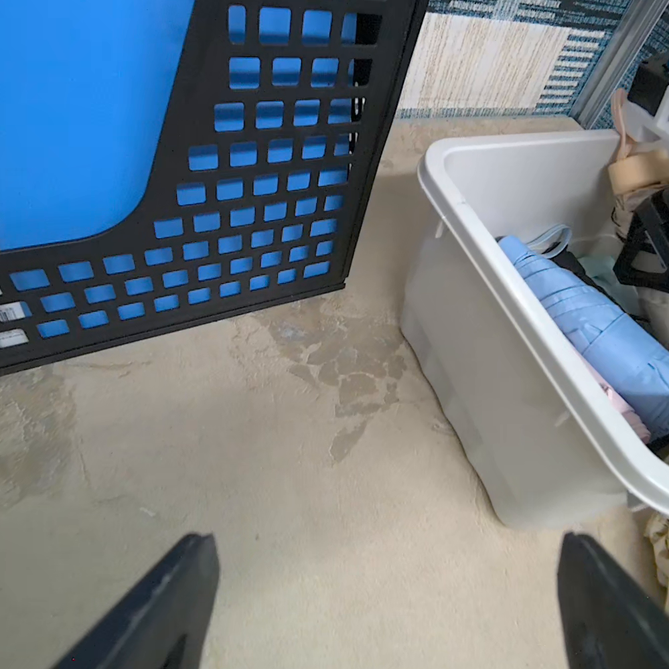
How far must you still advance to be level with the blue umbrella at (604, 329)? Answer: Around 184 millimetres forward.
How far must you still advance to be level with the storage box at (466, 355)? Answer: Around 166 millimetres forward.
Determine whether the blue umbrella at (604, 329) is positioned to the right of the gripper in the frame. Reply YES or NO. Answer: YES
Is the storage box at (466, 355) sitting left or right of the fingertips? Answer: Right for the storage box at (466, 355).
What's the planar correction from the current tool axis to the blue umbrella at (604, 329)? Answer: Move 134 millimetres right and 55 millimetres down.
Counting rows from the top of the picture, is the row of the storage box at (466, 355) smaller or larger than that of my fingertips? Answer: The row number is smaller for the storage box at (466, 355).
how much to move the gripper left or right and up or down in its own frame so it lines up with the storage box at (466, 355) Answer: Shift 45 millimetres right and 62 millimetres down.
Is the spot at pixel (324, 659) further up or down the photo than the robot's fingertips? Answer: In the photo, the spot at pixel (324, 659) appears further down.
